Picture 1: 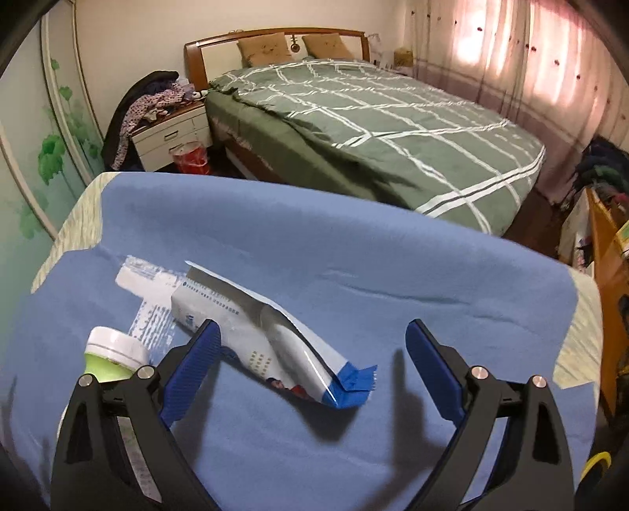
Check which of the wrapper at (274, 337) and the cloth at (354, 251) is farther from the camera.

the cloth

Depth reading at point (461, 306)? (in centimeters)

12.8 cm

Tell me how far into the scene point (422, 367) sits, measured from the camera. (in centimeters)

9.0 cm

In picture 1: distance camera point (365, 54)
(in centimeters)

202.2 cm

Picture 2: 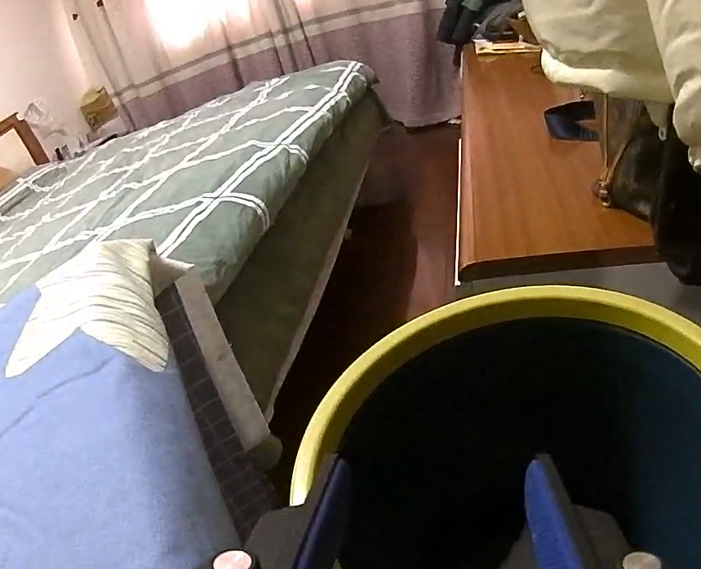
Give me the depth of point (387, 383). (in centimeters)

28.9 cm

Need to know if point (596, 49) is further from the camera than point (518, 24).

no

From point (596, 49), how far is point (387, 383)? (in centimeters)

23.9 cm

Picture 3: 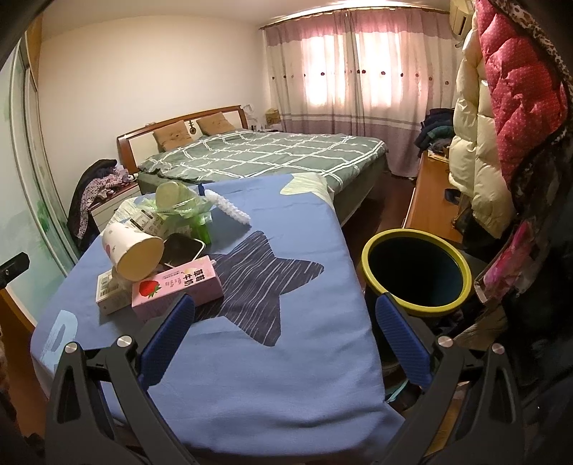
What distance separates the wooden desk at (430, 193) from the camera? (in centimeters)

92.3 cm

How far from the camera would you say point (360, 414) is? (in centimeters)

14.5 cm

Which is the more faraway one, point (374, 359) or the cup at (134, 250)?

the cup at (134, 250)

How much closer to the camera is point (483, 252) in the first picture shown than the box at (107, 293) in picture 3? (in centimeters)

11.1 cm

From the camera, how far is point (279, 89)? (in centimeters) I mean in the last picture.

318.4 cm

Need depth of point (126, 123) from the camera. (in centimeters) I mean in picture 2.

321.9 cm

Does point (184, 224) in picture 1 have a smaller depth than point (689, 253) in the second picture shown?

yes

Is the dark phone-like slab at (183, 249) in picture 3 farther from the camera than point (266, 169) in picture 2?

no

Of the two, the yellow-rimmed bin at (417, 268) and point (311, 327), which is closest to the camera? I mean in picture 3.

point (311, 327)

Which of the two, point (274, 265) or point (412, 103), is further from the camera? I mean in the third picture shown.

point (412, 103)

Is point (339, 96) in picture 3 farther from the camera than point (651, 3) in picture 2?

yes

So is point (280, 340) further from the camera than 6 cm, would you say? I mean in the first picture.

yes

